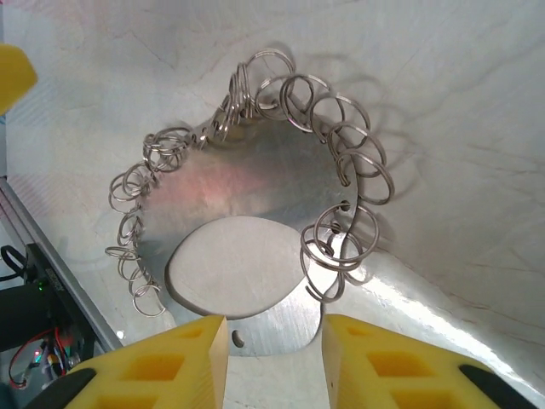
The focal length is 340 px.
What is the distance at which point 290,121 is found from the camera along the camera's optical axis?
0.450ft

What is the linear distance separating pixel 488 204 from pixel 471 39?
1.86 inches

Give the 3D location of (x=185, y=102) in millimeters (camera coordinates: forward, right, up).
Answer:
(186, -47, 58)

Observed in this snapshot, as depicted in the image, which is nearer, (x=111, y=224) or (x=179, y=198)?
(x=179, y=198)

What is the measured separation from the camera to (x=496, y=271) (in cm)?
9.5

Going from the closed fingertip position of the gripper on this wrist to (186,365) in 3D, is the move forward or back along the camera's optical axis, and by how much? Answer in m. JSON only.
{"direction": "back", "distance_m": 0.027}

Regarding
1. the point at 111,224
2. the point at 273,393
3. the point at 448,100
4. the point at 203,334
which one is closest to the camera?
the point at 203,334

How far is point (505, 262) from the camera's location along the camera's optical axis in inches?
3.67

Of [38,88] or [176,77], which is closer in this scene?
[176,77]

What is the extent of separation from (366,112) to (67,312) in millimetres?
352

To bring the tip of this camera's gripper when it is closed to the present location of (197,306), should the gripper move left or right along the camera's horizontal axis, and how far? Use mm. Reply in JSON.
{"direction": "left", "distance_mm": 43}

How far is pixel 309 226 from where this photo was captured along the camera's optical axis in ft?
0.449

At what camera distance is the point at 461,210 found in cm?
9.9

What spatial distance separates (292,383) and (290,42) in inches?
5.78

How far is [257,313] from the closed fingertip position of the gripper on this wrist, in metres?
0.072

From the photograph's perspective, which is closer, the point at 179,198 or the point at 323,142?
the point at 323,142

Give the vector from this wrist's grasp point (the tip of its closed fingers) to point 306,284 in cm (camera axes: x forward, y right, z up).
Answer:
(4.8, 1.5, 0.2)

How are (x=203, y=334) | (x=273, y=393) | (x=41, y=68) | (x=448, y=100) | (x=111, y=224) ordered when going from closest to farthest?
(x=203, y=334), (x=448, y=100), (x=273, y=393), (x=111, y=224), (x=41, y=68)

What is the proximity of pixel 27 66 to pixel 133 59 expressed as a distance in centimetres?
8.4

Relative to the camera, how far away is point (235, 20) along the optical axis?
0.156 meters

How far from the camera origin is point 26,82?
0.487 feet

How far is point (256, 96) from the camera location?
150 mm

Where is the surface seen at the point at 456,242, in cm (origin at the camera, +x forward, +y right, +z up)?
(10.1, 5.7, -1.1)

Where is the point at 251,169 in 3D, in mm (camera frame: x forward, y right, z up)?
(156, -8, 17)

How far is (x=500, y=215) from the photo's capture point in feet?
0.306

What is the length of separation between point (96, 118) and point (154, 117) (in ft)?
0.295

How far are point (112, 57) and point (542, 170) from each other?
0.260 m
